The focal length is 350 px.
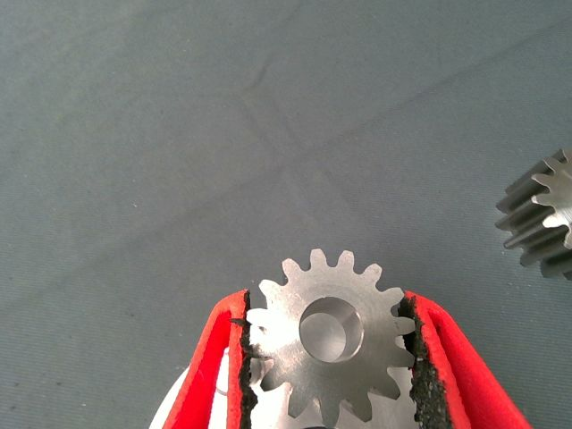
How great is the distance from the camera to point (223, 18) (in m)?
0.222

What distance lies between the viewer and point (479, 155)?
18.1cm

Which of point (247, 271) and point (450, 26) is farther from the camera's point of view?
point (450, 26)

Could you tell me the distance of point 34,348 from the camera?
0.503ft

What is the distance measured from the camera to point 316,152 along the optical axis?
18.3 cm

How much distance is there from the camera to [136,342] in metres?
0.152

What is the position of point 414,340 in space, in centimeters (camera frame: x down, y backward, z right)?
(2.9, -8.2, 2.9)

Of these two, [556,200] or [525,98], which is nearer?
[556,200]

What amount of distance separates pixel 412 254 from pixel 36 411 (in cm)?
17.6

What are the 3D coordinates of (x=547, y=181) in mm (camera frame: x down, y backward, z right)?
(-14, -132, 98)

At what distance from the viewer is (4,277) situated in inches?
6.50

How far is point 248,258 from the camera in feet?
0.539

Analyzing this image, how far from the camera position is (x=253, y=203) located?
0.174 meters

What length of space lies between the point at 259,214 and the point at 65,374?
109 mm

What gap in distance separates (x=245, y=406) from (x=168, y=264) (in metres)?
0.109

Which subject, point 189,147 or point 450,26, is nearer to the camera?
point 189,147
